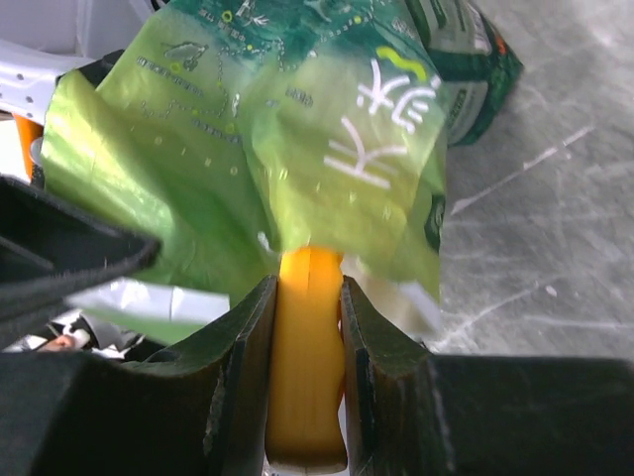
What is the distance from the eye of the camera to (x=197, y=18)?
0.665 feet

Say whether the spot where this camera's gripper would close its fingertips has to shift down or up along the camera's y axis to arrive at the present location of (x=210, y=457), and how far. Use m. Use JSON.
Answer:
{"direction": "down", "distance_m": 0.019}

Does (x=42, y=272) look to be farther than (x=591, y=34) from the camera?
No

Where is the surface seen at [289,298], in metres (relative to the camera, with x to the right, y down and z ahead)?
(-0.011, 0.020, 0.125)

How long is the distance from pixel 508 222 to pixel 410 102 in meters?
0.158

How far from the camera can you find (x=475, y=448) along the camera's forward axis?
0.029m

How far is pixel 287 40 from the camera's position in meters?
0.188

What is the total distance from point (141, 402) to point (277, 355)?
71 millimetres

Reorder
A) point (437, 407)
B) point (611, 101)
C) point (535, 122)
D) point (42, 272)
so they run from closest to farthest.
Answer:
1. point (437, 407)
2. point (42, 272)
3. point (611, 101)
4. point (535, 122)

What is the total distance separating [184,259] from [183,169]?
0.049 metres

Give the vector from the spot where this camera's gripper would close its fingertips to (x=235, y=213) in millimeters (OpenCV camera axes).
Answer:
(-34, -28, 24)

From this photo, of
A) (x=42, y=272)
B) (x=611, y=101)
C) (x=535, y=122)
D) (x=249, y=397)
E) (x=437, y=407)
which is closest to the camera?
(x=437, y=407)

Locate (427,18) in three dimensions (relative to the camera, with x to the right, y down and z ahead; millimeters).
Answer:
(48, -102, 182)

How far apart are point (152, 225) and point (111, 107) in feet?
0.224

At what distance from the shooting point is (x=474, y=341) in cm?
33.7

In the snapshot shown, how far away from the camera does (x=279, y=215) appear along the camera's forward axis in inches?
6.19

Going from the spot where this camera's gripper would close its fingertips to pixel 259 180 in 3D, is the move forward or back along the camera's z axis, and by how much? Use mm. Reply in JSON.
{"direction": "forward", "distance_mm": 25}

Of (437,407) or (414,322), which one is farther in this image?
(414,322)

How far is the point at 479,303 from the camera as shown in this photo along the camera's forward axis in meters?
0.320

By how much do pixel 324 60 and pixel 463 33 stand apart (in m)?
0.078

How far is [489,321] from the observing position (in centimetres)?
32.0

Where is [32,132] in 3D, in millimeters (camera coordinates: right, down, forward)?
(-475, -168, 625)

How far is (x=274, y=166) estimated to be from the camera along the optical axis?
0.162 meters

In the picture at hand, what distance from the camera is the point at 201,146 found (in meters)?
0.187

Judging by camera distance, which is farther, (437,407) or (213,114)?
(213,114)

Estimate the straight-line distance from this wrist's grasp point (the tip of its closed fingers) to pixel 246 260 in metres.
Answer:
0.032

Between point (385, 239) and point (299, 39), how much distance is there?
0.105 metres
